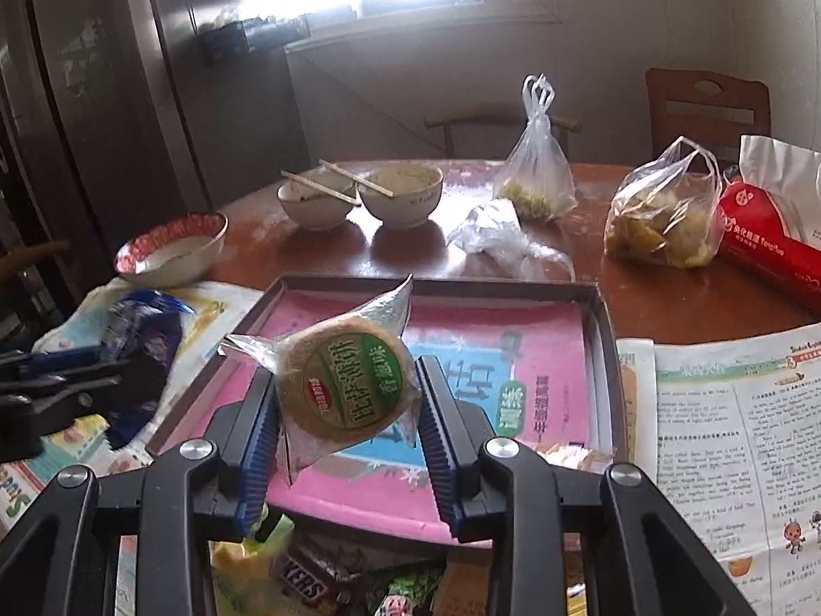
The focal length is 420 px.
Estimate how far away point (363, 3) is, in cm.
123.5
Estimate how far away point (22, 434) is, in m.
0.09
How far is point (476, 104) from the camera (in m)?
1.23
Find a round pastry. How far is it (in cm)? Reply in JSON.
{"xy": [342, 385], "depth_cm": 10.2}
